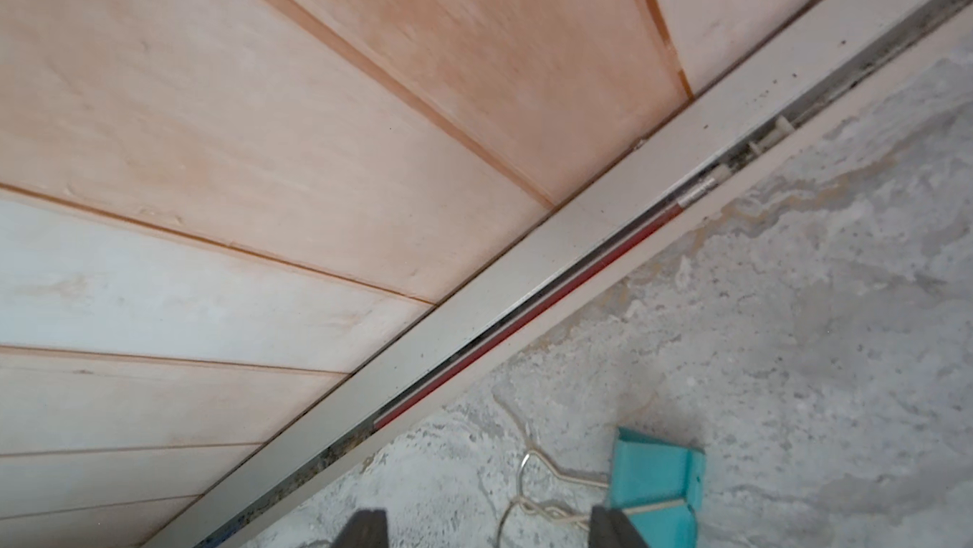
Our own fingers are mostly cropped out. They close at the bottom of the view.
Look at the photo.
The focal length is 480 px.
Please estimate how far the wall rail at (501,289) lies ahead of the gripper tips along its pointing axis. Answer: 11.2cm
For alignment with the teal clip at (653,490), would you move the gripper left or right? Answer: right
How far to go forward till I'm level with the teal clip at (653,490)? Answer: 3.4cm
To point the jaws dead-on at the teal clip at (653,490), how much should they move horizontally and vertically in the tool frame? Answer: 4.5cm to the right, then 2.9cm down
